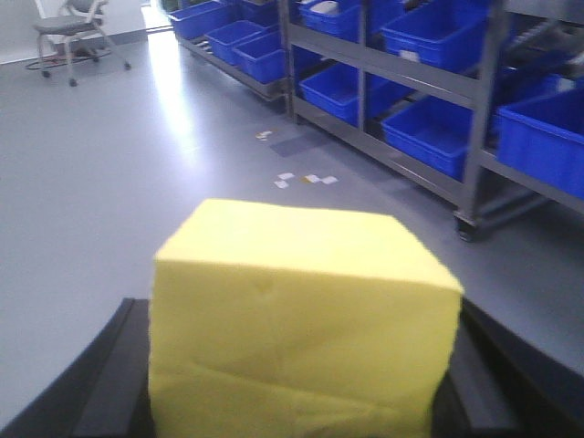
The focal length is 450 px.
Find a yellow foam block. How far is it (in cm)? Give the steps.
Pixel: (303, 321)
Endpoints: (151, 318), (456, 318)
Span in pixels = 456 − 151 = 305 px
Physical span ≈ 5.5 cm
Depth = focal length × physical span ÷ span in pixels = 450 × 5.5 ÷ 305 = 8.1 cm
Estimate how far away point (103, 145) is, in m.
2.645
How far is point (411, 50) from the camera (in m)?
1.719
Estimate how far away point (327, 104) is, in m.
2.285
